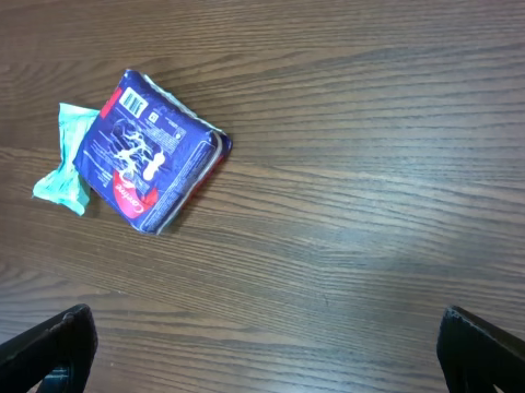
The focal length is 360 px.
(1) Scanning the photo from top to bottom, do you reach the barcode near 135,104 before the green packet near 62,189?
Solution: yes
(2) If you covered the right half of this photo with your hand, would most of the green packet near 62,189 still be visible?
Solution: yes
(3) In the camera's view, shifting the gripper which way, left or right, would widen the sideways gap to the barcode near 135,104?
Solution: right
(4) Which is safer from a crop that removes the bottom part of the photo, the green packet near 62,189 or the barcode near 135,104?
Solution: the barcode
